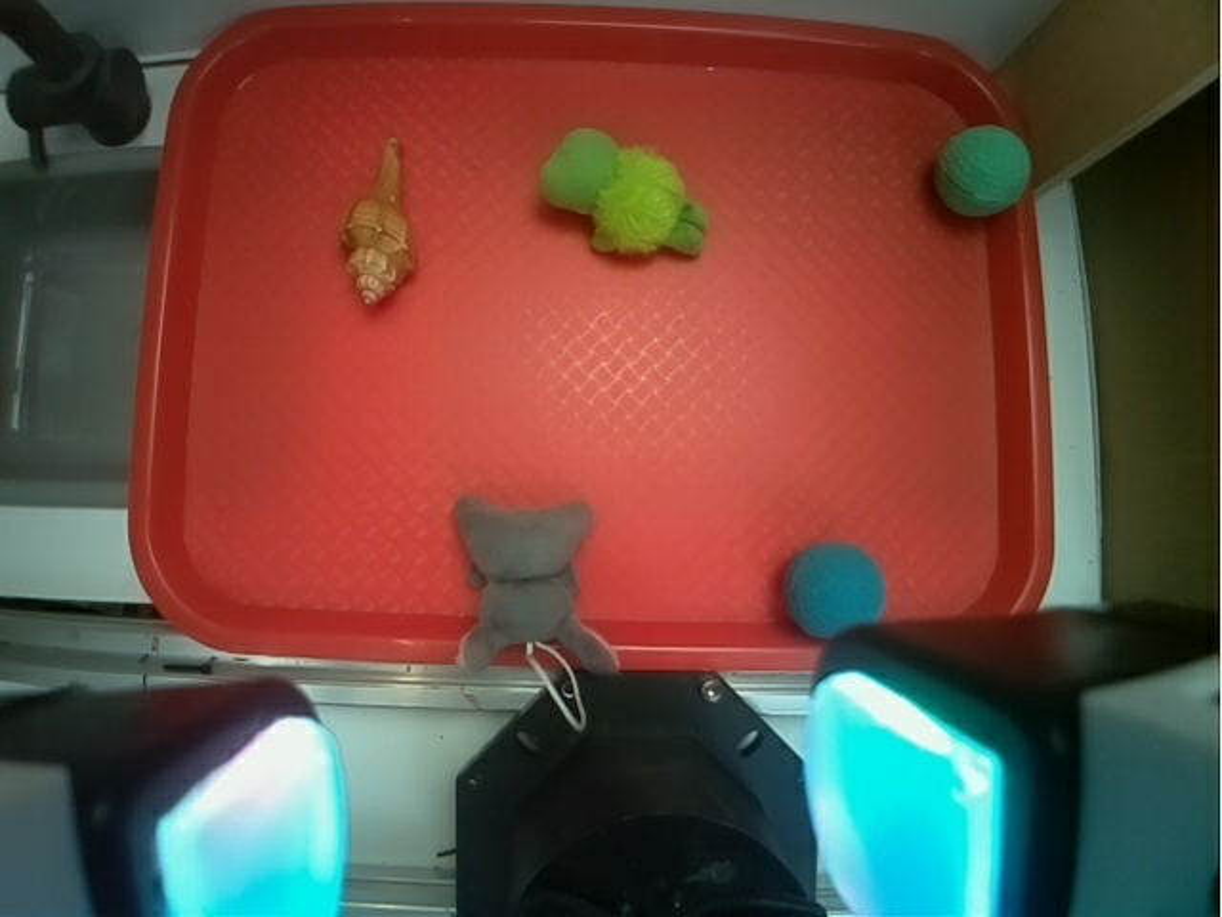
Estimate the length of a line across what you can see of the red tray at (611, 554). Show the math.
Actual size ≈ 41.4 cm
Opposite edges: (145, 328), (1044, 346)
Apparent size = sqrt((1044 - 145)^2 + (346 - 328)^2) = 899 px
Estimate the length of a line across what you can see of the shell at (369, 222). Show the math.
Actual size ≈ 2.7 cm
Opposite edges: (343, 226), (407, 218)
Apparent size = sqrt((407 - 343)^2 + (226 - 218)^2) = 64 px
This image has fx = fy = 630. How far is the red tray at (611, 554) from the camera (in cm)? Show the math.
Depth = focal length * actual size / apparent size = 630 * 41.4 / 899 = 29.0 cm
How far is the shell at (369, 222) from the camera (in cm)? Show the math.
Depth = focal length * actual size / apparent size = 630 * 2.7 / 64 = 26.6 cm
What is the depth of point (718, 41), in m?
0.30
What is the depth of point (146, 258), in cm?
29.4
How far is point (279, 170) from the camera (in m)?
0.29
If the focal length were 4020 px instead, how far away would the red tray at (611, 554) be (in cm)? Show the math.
Depth = focal length * actual size / apparent size = 4020 * 41.4 / 899 = 185.1 cm
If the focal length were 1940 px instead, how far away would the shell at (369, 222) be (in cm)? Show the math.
Depth = focal length * actual size / apparent size = 1940 * 2.7 / 64 = 81.8 cm
